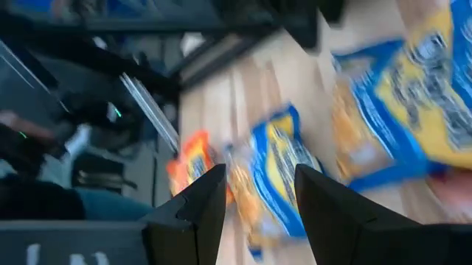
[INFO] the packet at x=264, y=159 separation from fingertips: 13.8cm.
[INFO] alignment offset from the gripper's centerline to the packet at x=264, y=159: 1.5cm to the right / 5.6cm down.
